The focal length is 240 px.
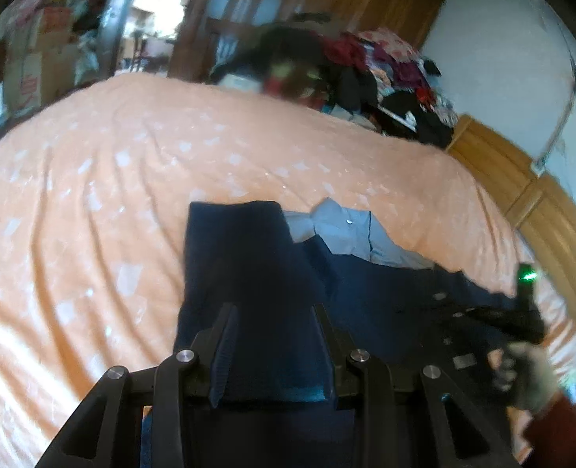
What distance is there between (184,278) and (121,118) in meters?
0.432

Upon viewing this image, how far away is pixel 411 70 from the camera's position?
4.101 ft

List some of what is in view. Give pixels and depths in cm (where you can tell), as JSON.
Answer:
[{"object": "orange bedspread", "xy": [82, 203], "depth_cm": 20.6}, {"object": "navy garment", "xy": [240, 254]}]

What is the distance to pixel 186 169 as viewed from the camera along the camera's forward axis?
333 millimetres

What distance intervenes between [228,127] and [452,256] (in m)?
0.628

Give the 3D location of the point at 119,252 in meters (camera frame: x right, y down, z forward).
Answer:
(-0.160, 0.015, 0.190)

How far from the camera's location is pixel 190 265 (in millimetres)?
215

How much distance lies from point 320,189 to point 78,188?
402mm

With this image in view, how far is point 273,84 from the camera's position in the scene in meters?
1.281

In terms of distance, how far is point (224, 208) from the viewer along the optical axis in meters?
0.289

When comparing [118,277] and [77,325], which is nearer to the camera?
[77,325]

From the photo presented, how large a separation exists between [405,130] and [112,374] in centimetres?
157.2

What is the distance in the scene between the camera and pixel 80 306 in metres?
0.136

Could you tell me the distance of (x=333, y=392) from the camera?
6.0 cm

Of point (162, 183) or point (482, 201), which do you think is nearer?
point (162, 183)

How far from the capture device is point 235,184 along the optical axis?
0.351 m

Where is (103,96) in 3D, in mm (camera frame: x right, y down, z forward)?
(-520, -412, 457)

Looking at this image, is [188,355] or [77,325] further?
[77,325]
